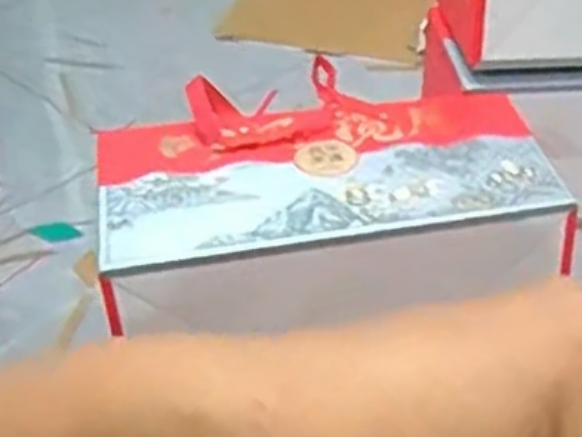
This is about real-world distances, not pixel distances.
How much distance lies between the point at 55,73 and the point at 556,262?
153.0 centimetres

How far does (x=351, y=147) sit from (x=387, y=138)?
0.04 m

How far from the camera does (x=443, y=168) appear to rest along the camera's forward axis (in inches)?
34.12

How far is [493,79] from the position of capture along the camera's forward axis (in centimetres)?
102.4

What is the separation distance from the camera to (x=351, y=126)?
926mm

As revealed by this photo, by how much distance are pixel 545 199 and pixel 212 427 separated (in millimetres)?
686

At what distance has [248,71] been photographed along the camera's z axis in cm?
192.9

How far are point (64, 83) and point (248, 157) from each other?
1.27 m

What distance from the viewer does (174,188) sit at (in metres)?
0.88

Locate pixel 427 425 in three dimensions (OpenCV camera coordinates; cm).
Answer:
(2.4, 3.7, 17.3)

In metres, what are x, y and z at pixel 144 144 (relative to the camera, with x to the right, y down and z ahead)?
(-0.133, -0.068, 0.918)

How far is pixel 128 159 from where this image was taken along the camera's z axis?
2.984ft

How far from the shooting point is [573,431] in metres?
0.17

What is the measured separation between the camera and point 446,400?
174 mm

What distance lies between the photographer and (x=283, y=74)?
1.93m

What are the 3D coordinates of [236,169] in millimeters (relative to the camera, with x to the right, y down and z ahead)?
(-49, -45, 901)

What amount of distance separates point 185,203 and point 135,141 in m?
0.10
